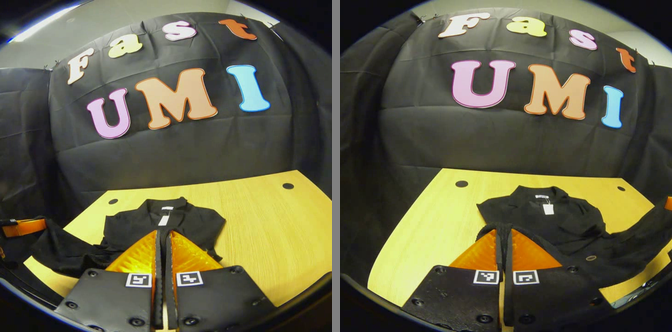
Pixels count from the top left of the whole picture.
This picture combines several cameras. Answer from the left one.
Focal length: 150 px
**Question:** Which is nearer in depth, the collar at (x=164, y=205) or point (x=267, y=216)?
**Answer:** point (x=267, y=216)

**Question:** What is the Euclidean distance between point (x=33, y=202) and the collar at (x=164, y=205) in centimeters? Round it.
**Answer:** 89

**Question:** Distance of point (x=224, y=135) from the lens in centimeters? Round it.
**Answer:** 71

